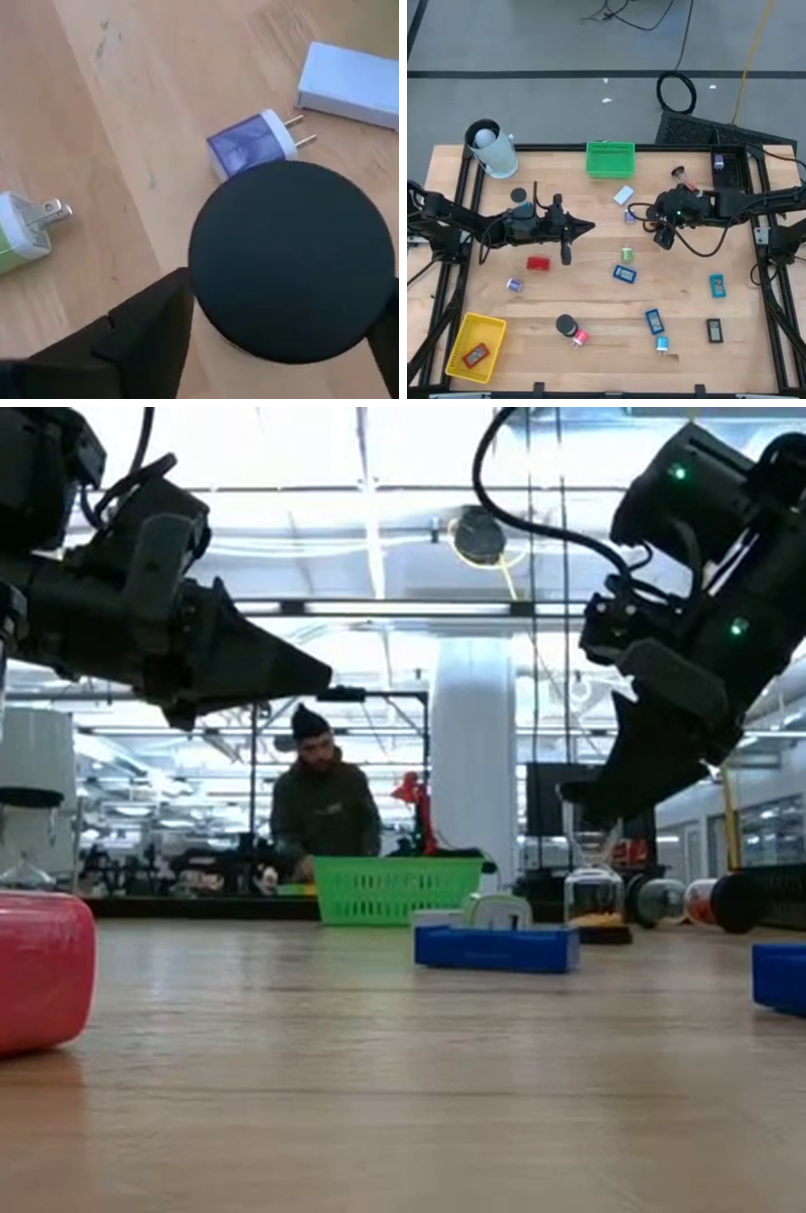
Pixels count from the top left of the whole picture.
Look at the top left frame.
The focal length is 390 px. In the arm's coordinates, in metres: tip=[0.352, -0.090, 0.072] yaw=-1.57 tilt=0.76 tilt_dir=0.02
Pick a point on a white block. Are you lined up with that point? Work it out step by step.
White block: pixel (359, 85)
Spot straight below the gripper: (276, 281)
Offset right in the image ≈ 0.051 m
Offset up in the image ≈ 0.115 m
Image right, in the arm's axes = (cos(yaw), sin(yaw)) = (cos(-1.57), sin(-1.57)) = (0.001, -1.000)
Image up, in the arm's axes = (-sin(yaw), cos(yaw)) = (1.000, 0.001)
Move = offset right · image right + offset up · image up = 0.051 · (0.001, -1.000) + 0.115 · (1.000, 0.001) = (0.115, -0.051) m
New position = tip + move = (0.352, -0.090) + (0.115, -0.051) = (0.467, -0.141) m
Length of the move = √(0.115² + (-0.051)²) = 0.126 m
Lined up (within 0.02 m)? 0.126 ≥ 0.02, so no
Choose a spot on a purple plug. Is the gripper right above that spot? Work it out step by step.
Purple plug: pixel (250, 146)
Spot straight below the gripper: (276, 281)
Offset right in the image ≈ -0.006 m
Offset up in the image ≈ 0.071 m
Image right, in the arm's axes = (cos(yaw), sin(yaw)) = (cos(-1.57), sin(-1.57)) = (0.001, -1.000)
Image up, in the arm's axes = (-sin(yaw), cos(yaw)) = (1.000, 0.001)
Move = offset right · image right + offset up · image up = -0.006 · (0.001, -1.000) + 0.071 · (1.000, 0.001) = (0.071, 0.006) m
New position = tip + move = (0.352, -0.090) + (0.071, 0.006) = (0.423, -0.084) m
Length of the move = √(0.071² + 0.006²) = 0.071 m
Lined up (within 0.02 m)? 0.071 ≥ 0.02, so no
